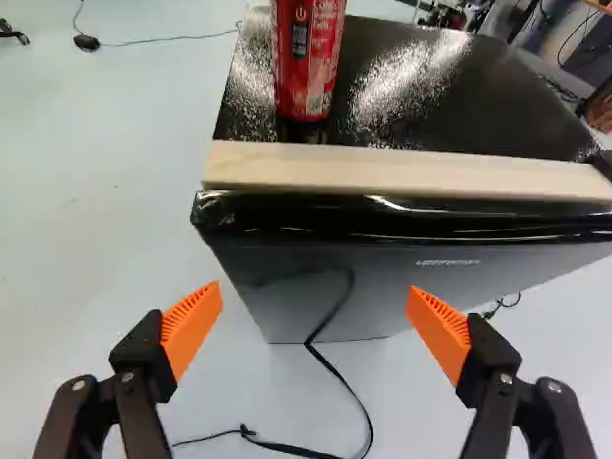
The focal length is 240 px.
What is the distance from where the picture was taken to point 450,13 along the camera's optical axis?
6.732 feet

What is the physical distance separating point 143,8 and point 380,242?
3.260 metres

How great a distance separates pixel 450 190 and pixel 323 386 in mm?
802

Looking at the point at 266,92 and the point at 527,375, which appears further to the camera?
the point at 527,375

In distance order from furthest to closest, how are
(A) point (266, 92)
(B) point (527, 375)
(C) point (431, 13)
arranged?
(C) point (431, 13)
(B) point (527, 375)
(A) point (266, 92)

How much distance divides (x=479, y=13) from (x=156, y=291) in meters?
3.282

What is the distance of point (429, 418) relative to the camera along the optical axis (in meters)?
0.755

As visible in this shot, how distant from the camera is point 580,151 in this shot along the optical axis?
0.880 ft

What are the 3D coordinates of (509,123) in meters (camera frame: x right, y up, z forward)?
(0.256, 0.134, 0.285)

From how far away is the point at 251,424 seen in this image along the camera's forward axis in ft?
2.303

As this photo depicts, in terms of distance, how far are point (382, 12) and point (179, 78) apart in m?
2.519

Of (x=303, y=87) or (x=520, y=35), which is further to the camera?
(x=520, y=35)

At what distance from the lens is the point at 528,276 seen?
32.5 centimetres

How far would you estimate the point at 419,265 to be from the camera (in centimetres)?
27.1

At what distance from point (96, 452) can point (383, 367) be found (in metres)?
0.925

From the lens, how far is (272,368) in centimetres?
78.5

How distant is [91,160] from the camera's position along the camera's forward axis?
47.81 inches

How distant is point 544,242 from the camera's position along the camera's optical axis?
23.5 cm

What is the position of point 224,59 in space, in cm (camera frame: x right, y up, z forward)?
(-61.3, 128.2, 184.7)

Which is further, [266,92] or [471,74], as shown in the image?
[471,74]

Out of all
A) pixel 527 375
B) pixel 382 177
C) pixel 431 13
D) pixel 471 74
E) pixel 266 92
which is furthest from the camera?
pixel 431 13

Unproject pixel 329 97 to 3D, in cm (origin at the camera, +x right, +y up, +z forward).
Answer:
(2.6, 13.9, 25.2)

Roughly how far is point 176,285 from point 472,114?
0.998m
